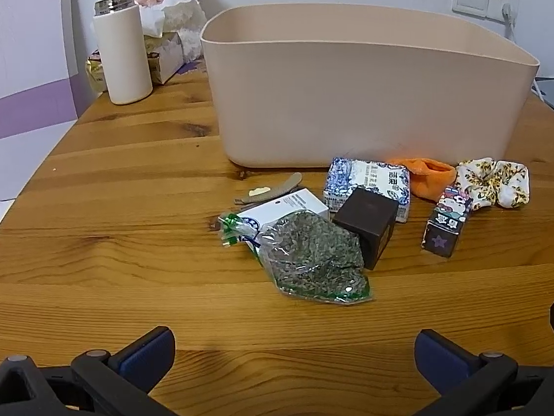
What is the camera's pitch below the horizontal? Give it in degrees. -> 40 deg
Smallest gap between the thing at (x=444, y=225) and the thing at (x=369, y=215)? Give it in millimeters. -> 23 mm
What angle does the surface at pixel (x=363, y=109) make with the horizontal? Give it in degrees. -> 85 deg
